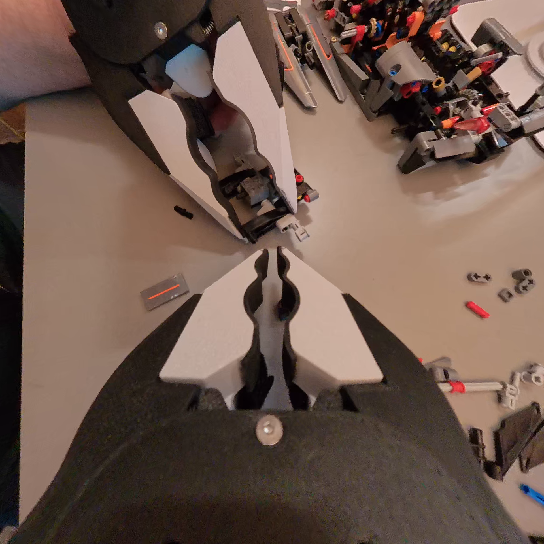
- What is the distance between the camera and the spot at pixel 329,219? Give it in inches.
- 7.6 in
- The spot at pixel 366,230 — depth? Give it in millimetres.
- 191 mm
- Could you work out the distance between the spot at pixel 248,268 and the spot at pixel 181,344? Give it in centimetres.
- 4.8 cm
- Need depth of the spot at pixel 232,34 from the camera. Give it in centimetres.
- 11.4 cm
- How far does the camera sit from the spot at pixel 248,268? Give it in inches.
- 4.3 in
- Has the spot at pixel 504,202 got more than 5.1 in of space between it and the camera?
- Yep
